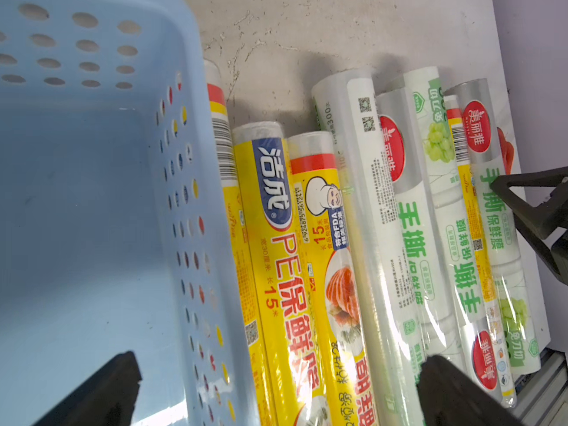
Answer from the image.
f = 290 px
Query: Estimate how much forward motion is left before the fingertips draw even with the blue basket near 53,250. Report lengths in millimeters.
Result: 64 mm
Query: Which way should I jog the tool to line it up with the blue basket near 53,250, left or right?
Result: Left
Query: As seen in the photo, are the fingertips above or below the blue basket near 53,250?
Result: Below
